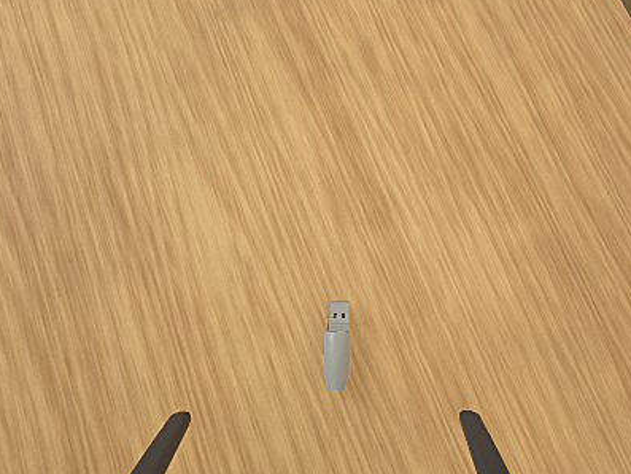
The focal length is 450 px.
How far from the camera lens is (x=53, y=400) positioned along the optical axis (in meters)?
0.177

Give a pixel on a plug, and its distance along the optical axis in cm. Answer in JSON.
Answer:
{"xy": [337, 345], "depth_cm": 18.1}

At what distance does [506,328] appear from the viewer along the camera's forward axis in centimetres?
20.0

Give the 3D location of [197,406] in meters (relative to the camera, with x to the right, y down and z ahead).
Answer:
(-0.044, 0.064, 0.181)

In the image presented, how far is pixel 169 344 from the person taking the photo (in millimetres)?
185

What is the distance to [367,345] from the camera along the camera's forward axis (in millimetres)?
192

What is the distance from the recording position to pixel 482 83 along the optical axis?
0.737ft

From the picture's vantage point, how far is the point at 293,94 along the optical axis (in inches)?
8.35

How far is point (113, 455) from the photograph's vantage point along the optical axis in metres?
0.175

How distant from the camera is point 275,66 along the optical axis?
21.4cm

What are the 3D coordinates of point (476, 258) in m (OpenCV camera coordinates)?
(0.075, 0.010, 0.205)
